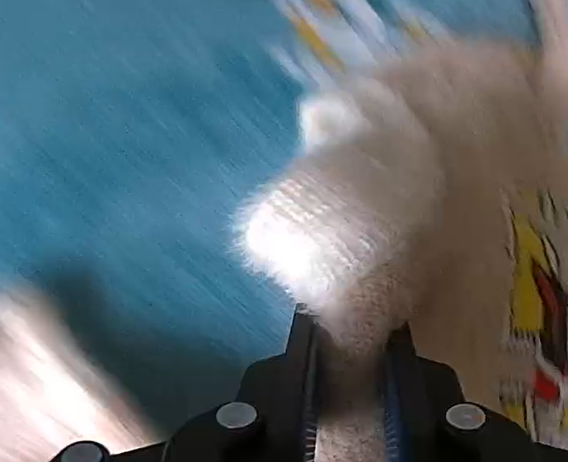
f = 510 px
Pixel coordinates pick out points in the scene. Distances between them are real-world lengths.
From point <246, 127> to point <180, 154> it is 3.8 cm.
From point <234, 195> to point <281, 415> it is 14.9 cm.
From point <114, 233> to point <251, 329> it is 6.7 cm.
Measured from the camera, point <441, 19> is 34.2 cm away.
